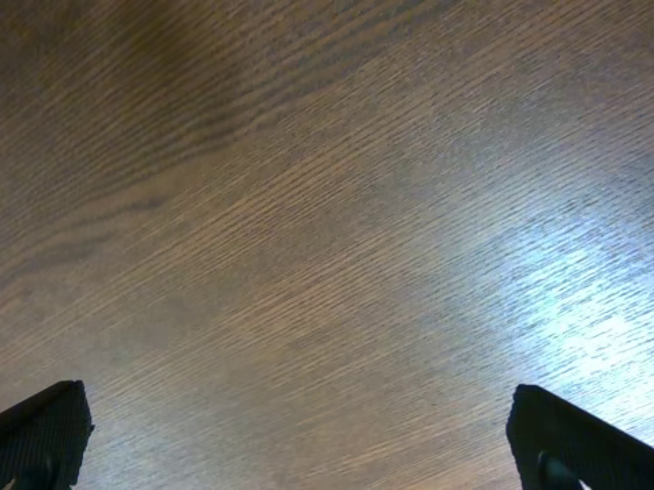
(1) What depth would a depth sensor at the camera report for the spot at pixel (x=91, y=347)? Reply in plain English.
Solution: It's roughly 9.6 inches from the lens.
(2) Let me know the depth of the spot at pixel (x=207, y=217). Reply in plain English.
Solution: Approximately 8.6 inches.
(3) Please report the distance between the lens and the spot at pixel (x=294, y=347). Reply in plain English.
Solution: I'd say 9.5 inches.
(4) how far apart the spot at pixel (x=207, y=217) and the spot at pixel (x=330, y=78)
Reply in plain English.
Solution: About 3.5 inches apart.
